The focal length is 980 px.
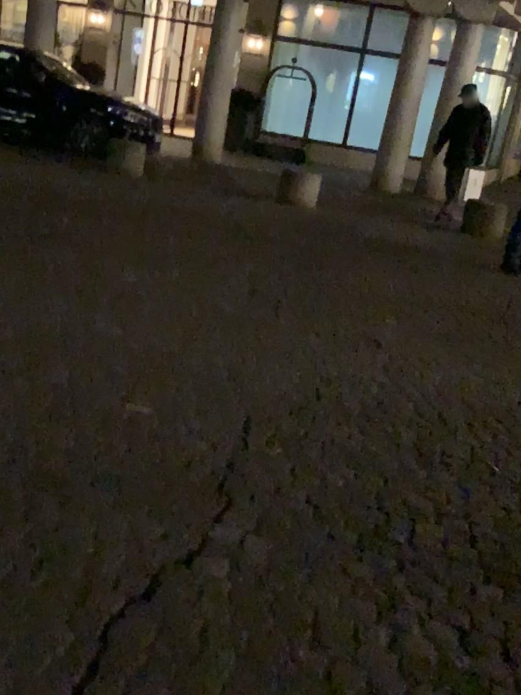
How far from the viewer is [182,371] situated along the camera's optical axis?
417 cm

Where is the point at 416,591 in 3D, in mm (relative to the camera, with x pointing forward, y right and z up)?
(2629, 420, -658)

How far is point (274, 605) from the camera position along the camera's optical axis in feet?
7.85

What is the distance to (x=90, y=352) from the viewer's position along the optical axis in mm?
4168

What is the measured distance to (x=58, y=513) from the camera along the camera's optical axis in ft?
8.67

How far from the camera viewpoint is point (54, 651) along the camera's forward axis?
201 cm

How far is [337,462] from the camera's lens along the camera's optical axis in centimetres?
345

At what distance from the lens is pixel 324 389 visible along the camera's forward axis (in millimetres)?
4284

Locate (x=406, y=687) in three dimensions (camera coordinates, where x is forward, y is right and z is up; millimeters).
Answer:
(2160, 328, -760)

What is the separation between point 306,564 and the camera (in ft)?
8.70

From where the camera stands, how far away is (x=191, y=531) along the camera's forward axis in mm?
2701
